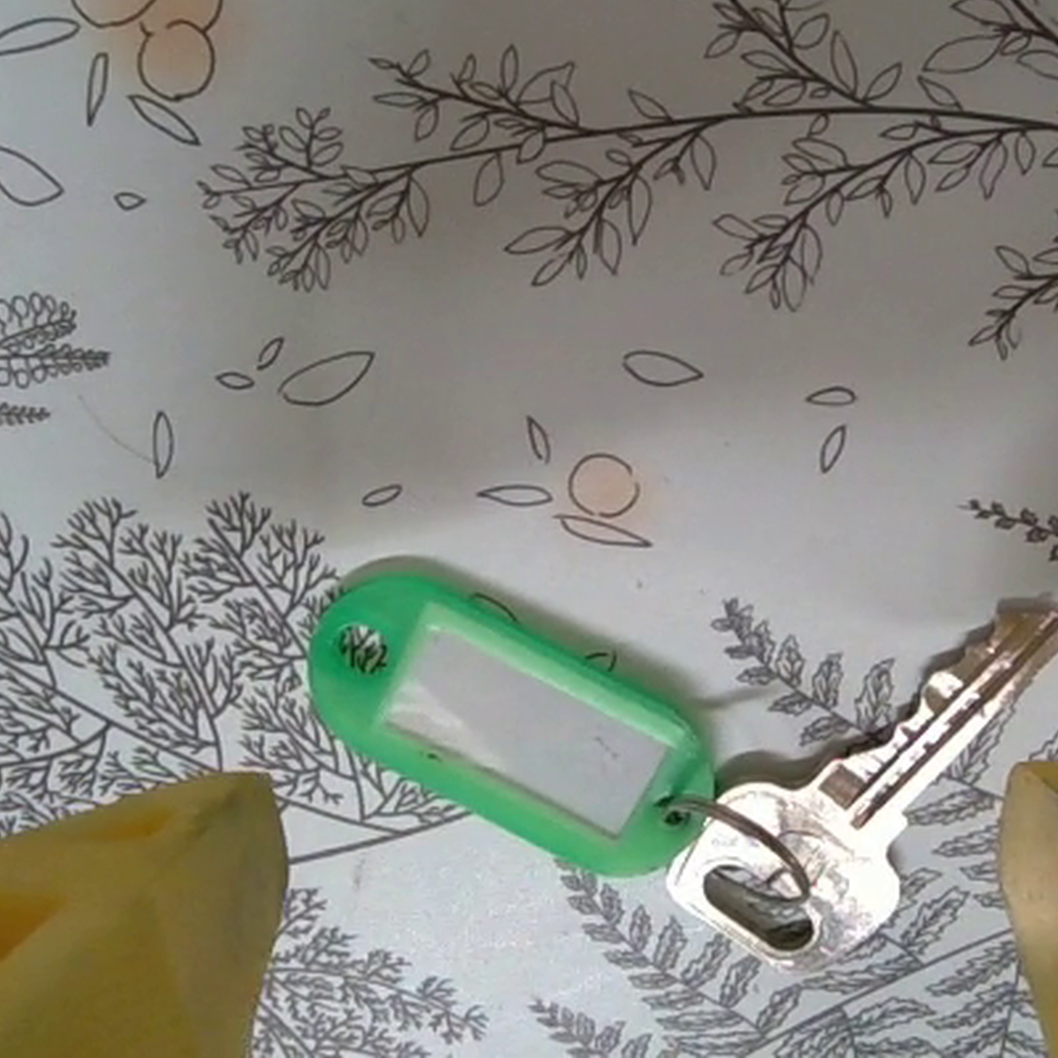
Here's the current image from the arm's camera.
1. From the camera's view, can you rule out the silver key at (837, 821) being to the right of the green tag at (501, 720)? Return JSON.
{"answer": "no"}
2. To slide the silver key at (837, 821) toward the green tag at (501, 720), which way should I push it, left or right, from the camera's view? Return JSON.
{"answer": "left"}
